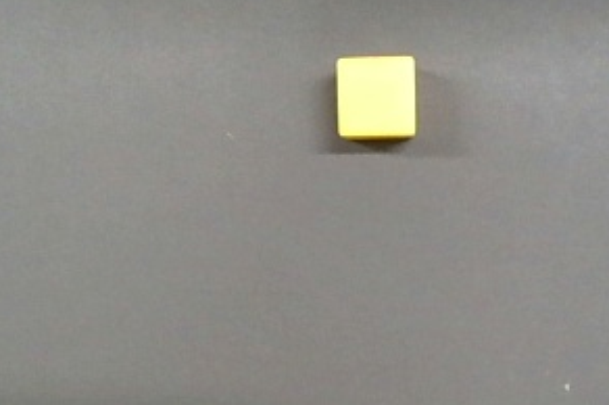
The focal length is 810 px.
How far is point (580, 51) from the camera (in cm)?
55.3
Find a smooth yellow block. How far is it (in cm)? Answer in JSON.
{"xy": [378, 84], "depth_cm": 51.5}
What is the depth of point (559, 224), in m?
0.569
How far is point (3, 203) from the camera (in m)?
0.593
